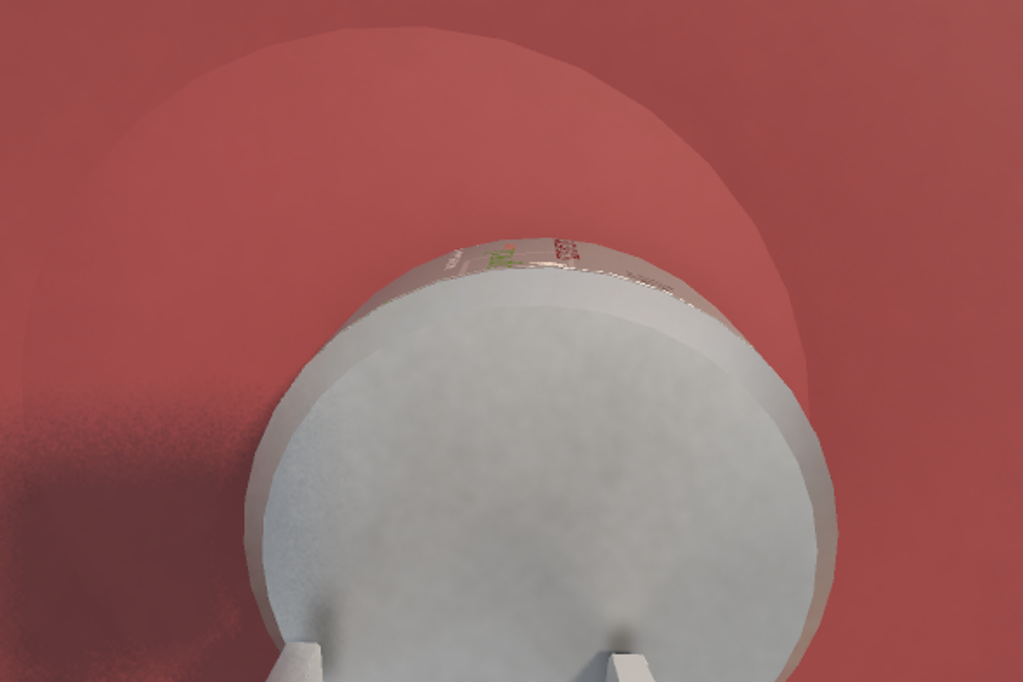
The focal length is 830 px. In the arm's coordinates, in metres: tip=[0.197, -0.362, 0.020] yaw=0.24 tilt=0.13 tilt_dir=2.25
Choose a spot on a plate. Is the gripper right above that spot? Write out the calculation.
Plate: at (349, 160)
Going straight down, the gripper lands at: (464, 668)
Error right in the picture ~ -0.023 m
Error up in the picture ~ 0.069 m
Picture right, in the arm's axes = (cos(yaw), sin(yaw)) = (cos(0.24), sin(0.24)) = (0.971, 0.238)
Picture up, in the arm's axes = (-sin(yaw), cos(yaw)) = (-0.238, 0.971)
Move = error right * picture right + error up * picture up = -0.023 * (0.971, 0.238) + 0.069 * (-0.238, 0.971) = (-0.039, 0.062) m
Goal = tip + move = (0.197, -0.362) + (-0.039, 0.062) = (0.158, -0.300) m
Length of the move = sqrt((-0.039)**2 + 0.062**2) = 0.073 m
Lined up (within 0.02 m)? 0.073 >= 0.02, so no
